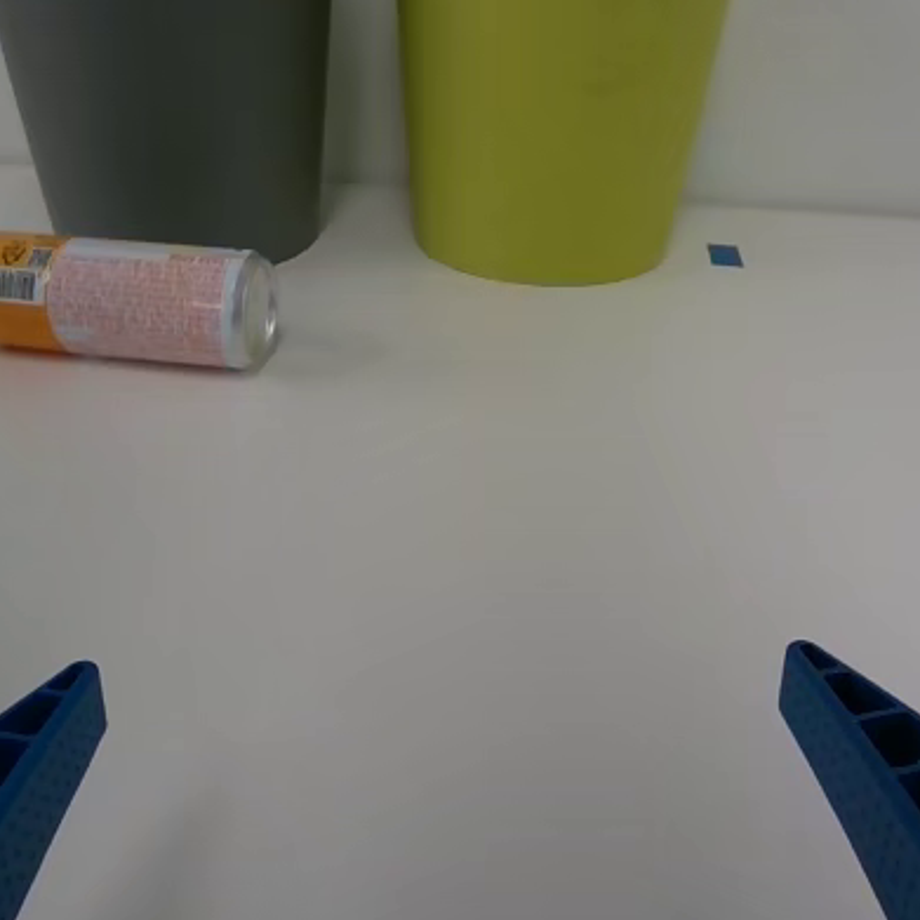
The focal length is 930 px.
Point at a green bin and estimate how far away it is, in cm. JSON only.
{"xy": [568, 36], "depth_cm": 44.3}
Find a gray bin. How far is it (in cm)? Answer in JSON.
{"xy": [151, 10], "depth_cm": 42.9}
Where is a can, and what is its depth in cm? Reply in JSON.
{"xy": [116, 297], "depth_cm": 39.3}
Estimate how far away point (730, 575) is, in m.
0.306
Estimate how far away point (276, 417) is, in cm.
38.4
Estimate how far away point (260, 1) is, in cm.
45.1
